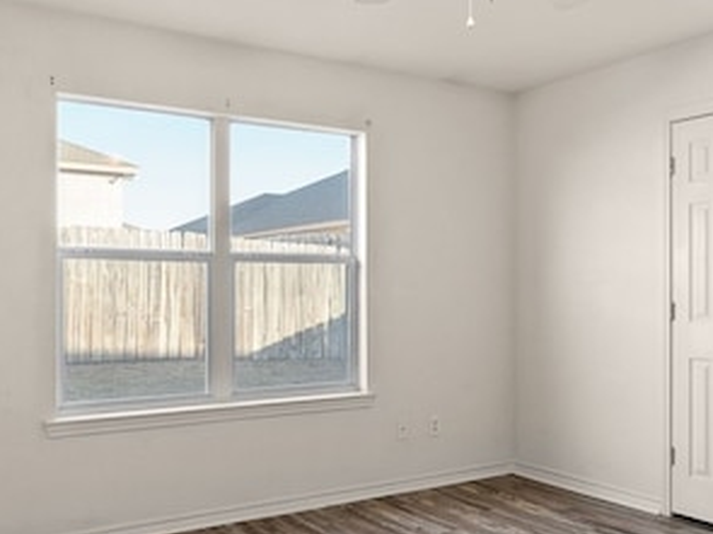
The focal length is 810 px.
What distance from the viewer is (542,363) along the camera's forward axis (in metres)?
5.22

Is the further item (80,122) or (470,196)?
(470,196)

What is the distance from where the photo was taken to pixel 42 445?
409 centimetres

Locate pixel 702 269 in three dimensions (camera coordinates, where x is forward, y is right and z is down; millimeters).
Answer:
(4084, 1830, 11)

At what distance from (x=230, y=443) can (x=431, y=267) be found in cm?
165

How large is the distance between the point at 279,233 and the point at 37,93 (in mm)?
1403

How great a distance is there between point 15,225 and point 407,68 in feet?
7.67

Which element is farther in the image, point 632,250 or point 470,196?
point 470,196

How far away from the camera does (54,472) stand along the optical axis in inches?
162

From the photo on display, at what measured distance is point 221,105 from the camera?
4.58 metres

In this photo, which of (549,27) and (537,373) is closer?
(549,27)

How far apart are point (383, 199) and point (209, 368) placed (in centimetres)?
144

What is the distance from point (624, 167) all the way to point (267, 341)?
7.59ft

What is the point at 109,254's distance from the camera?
4.38m

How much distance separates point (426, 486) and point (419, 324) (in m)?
1.03

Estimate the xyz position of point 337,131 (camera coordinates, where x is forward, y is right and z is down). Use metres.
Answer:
(4.97, -0.09, -0.81)

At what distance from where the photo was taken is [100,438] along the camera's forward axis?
421cm

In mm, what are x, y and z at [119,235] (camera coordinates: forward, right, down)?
(4405, -1188, -154)

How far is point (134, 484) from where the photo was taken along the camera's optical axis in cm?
427

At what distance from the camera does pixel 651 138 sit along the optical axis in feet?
14.5

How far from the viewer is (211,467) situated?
447 centimetres
